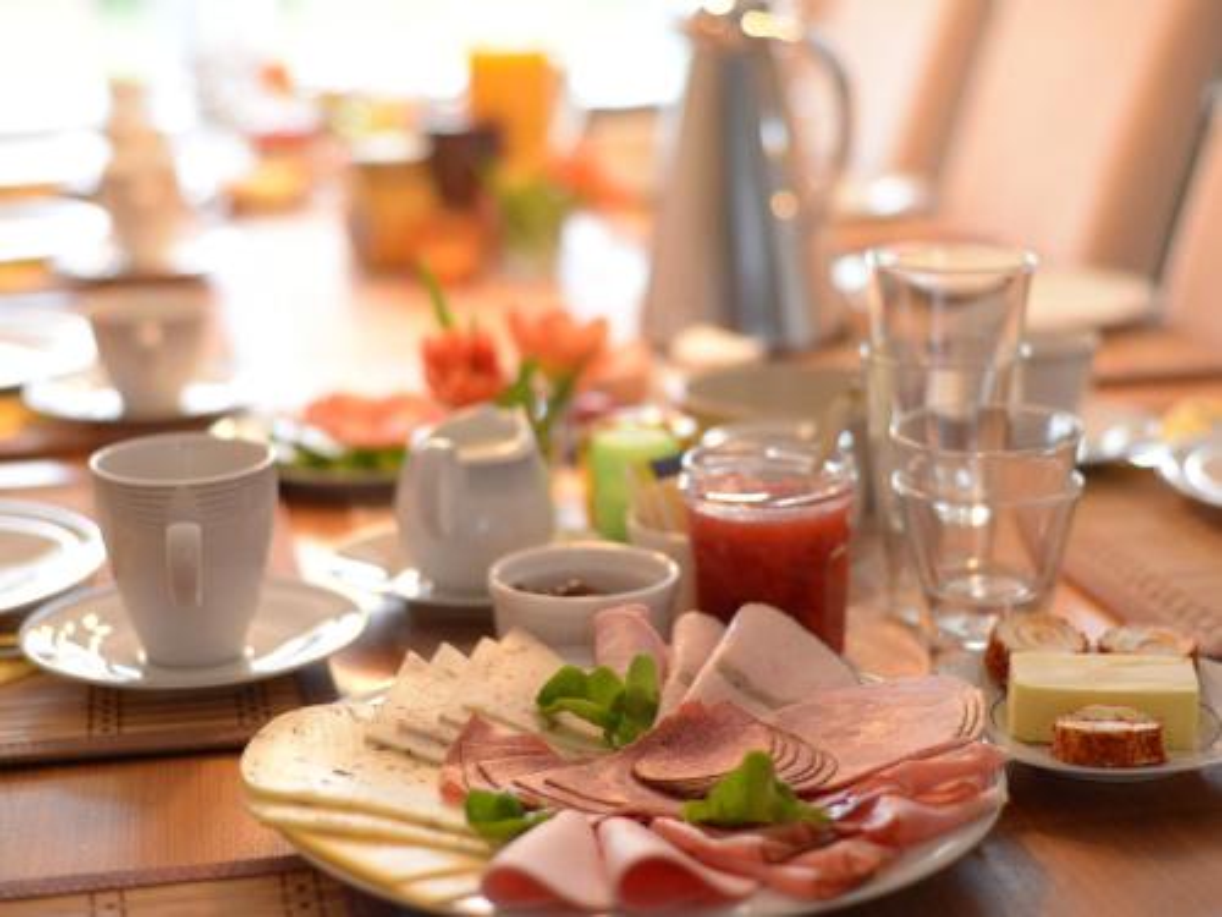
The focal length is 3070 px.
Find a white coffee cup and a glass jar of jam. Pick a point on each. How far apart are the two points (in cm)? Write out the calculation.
White coffee cup: at (186, 539), depth ≈ 126.7 cm
Glass jar of jam: at (771, 529), depth ≈ 129.5 cm
Difference across the image ≈ 24.3 cm
Depth difference = 129.5 − 126.7 = 2.8 cm
Distance = √(difference across the image² + depth difference²) = √(24.3² + 2.8²) = 24.5 cm
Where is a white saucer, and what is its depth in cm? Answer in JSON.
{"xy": [120, 654], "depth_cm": 130.9}
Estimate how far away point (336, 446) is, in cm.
161.7
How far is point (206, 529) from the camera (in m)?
1.27
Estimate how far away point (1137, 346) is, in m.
1.87
